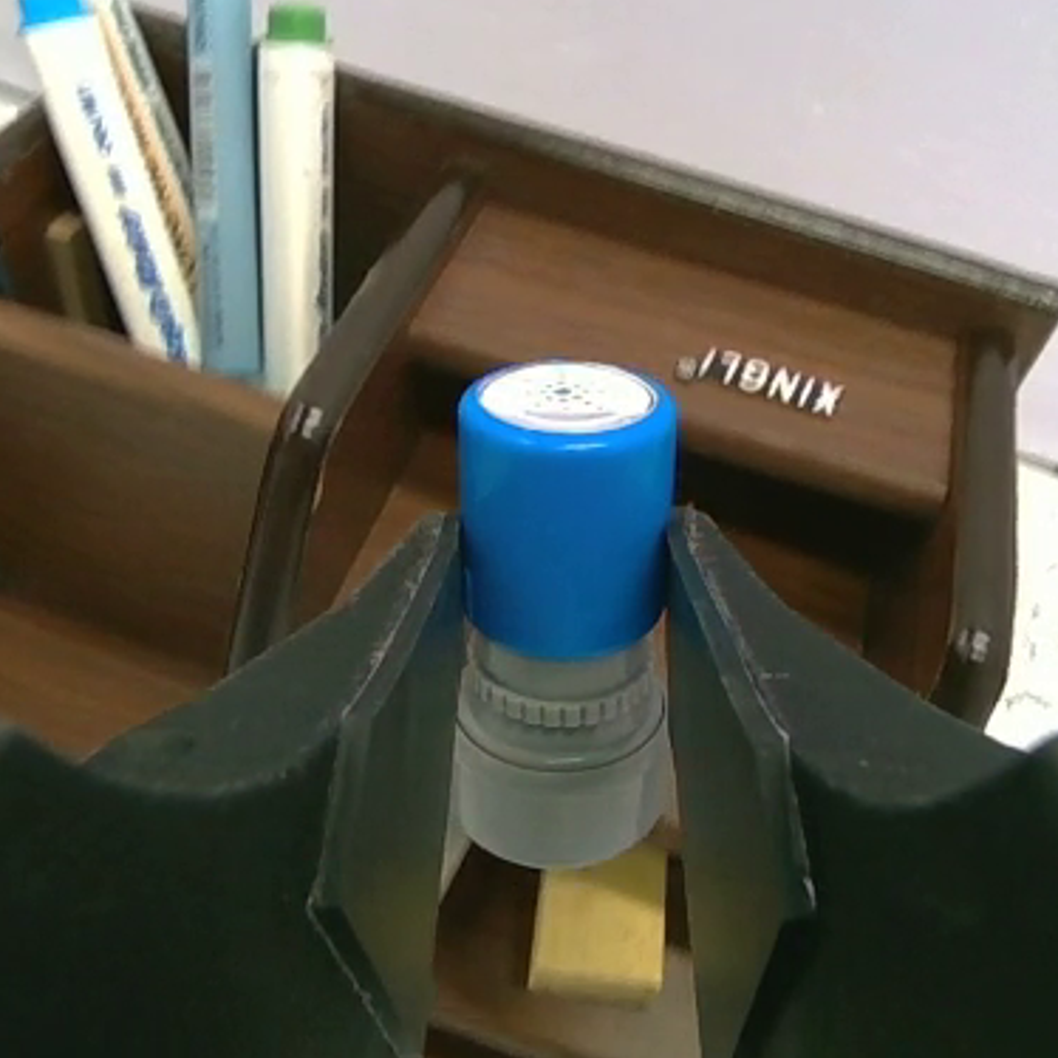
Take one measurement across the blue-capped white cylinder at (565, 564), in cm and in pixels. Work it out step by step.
True size ≈ 6.8 cm
Edges: (563, 864), (567, 363)
Apparent size = √((567 − 563)² + (864 − 363)²) = 501 px
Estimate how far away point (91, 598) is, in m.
0.21
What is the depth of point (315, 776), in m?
0.07
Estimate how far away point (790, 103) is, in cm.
37.6
